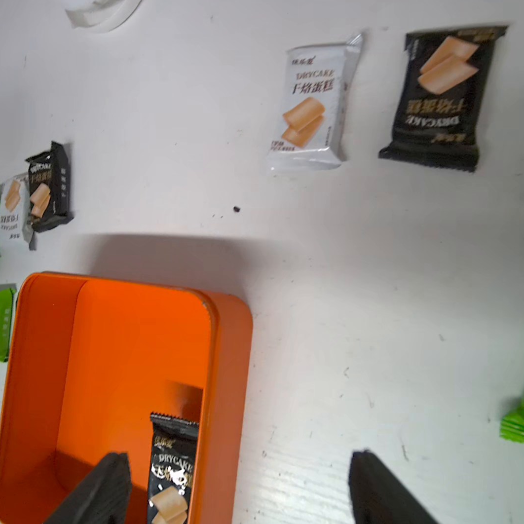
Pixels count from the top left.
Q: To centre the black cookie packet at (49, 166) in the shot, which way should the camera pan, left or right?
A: left
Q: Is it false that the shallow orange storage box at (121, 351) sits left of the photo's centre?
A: no
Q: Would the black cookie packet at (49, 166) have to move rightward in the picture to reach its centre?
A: yes
